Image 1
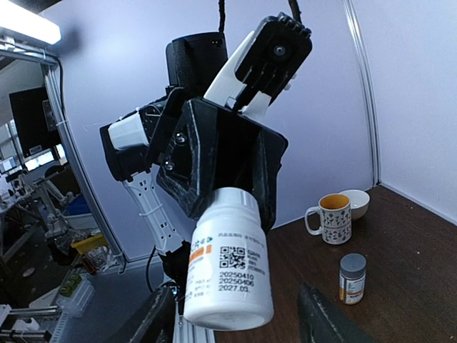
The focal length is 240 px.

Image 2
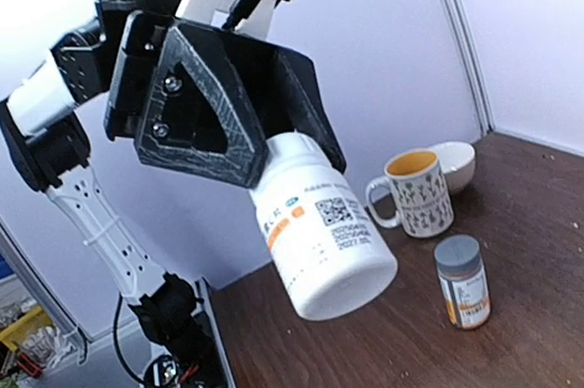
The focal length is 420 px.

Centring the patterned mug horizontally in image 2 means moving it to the left.
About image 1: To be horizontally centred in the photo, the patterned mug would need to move left.
